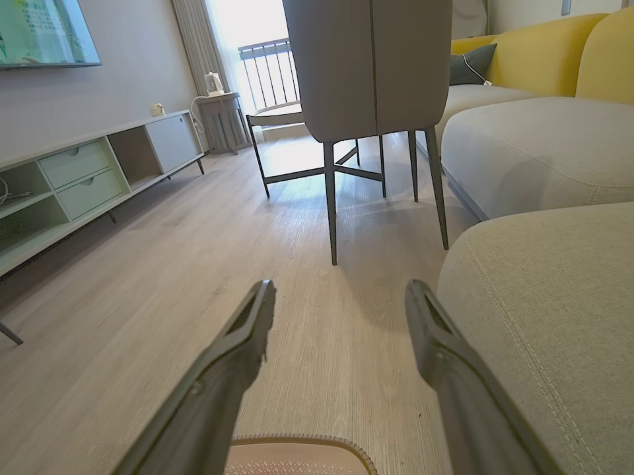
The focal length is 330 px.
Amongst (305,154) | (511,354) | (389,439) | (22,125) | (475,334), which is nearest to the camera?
(511,354)

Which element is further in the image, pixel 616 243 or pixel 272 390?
pixel 272 390

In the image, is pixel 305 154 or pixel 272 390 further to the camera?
pixel 305 154

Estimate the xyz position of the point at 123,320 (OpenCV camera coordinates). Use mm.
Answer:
(-625, 269, 1082)

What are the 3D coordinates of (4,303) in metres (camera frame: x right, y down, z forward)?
(-1.287, 0.274, 1.368)

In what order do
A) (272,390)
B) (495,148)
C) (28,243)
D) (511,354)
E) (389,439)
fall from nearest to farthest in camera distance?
1. (511,354)
2. (389,439)
3. (272,390)
4. (495,148)
5. (28,243)

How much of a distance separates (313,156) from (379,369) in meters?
2.144

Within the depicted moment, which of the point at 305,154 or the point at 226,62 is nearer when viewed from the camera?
the point at 305,154

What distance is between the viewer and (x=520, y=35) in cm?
176.1

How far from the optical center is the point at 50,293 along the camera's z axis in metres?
1.374

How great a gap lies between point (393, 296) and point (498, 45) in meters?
2.070

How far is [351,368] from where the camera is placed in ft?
2.357

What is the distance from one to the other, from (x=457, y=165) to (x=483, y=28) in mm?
2904

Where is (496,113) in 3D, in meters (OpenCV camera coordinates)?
(0.664, -0.458, 1.144)

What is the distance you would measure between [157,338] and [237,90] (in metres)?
3.222

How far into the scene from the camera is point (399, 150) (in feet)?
7.301

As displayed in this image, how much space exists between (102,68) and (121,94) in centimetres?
19.2

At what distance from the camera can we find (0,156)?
1.603 meters

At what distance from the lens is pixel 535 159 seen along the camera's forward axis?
28.50 inches

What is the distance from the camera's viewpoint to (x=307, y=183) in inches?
79.19

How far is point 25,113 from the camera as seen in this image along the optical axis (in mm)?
1750

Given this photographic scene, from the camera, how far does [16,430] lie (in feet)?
2.493

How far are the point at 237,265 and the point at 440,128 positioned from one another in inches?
46.54
